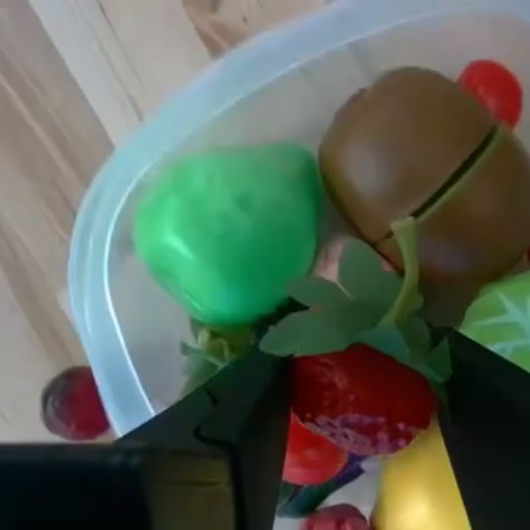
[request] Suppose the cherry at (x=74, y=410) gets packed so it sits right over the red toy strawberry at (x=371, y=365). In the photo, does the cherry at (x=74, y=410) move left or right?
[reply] right
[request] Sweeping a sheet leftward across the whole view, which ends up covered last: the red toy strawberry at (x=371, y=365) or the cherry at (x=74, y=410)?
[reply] the cherry
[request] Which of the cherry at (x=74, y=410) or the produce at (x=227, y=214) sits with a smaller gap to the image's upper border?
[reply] the produce
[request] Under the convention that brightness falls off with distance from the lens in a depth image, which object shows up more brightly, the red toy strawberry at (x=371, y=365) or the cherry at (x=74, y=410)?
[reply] the red toy strawberry
